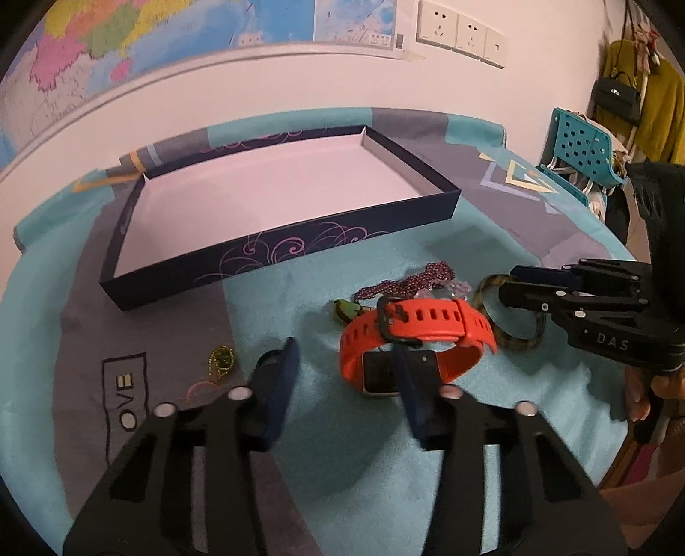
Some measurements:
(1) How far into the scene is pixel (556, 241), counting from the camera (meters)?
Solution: 0.224 meters
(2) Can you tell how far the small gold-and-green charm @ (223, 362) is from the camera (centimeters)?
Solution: 12.7 centimeters
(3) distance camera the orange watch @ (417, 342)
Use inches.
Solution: 3.2 inches
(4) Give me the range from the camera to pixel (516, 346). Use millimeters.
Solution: 139 millimeters
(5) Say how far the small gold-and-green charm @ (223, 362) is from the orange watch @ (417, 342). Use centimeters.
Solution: 10.4 centimeters
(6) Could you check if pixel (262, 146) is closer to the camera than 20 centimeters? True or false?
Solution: False
